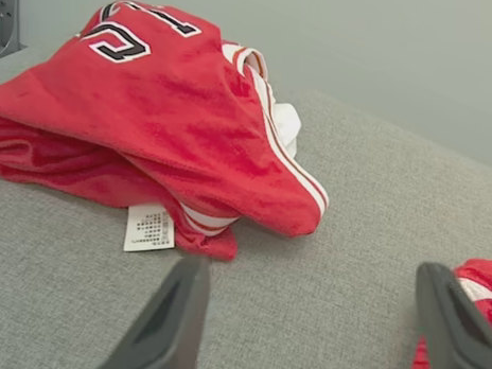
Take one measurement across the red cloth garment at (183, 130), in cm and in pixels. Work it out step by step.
Actual span ≈ 16.5 cm
Opposite edges: (29, 69), (318, 183)
Apparent span = √((318 − 29)² + (183 − 69)²) = 311 px
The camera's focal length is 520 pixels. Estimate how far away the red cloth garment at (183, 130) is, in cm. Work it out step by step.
Distance = focal length × actual span ÷ apparent span = 520 × 16.5 ÷ 311 = 27.6 cm
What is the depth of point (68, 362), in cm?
22.0
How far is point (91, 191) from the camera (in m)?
0.278
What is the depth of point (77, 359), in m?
0.222
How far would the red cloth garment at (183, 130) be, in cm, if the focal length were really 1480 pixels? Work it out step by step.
Distance = focal length × actual span ÷ apparent span = 1480 × 16.5 ÷ 311 = 78.5 cm
